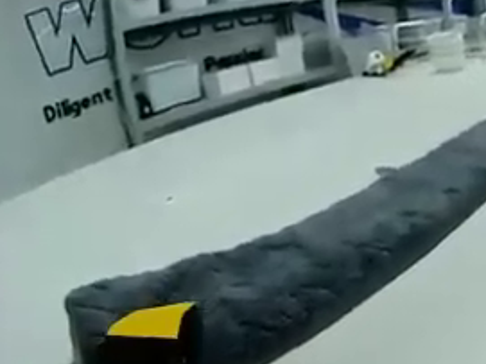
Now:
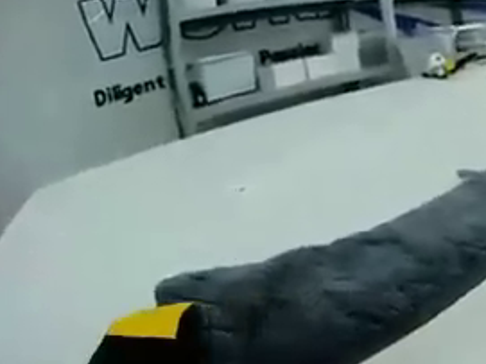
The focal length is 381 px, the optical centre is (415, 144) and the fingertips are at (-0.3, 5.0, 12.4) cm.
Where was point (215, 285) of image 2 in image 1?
[113, 294]
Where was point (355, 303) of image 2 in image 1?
[248, 311]
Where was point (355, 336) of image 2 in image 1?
[246, 344]
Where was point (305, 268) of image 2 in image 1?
[202, 275]
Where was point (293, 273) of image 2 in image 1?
[189, 281]
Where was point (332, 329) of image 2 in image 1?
[224, 337]
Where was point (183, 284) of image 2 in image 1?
[86, 294]
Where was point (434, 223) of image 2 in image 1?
[337, 225]
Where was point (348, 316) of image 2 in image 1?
[240, 325]
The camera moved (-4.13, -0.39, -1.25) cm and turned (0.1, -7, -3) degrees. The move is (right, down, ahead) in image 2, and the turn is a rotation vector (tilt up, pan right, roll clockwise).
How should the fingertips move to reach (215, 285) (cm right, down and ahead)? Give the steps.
Match in image 1: (113, 294)
Lens distortion: too large to triangulate
Depth ≈ 19.0 cm
Right of the camera ≈ -11.8 cm
Down from the camera ≈ 8.3 cm
Offset = (right, down, depth) − fingertips = (-11.8, 8.3, 19.0) − (-0.3, 5.0, 12.4) = (-11.5, 3.3, 6.6) cm
Between the fingers? no
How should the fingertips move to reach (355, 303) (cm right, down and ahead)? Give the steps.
Match in image 1: (248, 311)
Lens distortion: too large to triangulate
Depth ≈ 21.0 cm
Right of the camera ≈ -3.5 cm
Down from the camera ≈ 9.5 cm
Offset = (right, down, depth) − fingertips = (-3.5, 9.5, 21.0) − (-0.3, 5.0, 12.4) = (-3.2, 4.5, 8.6) cm
Between the fingers? no
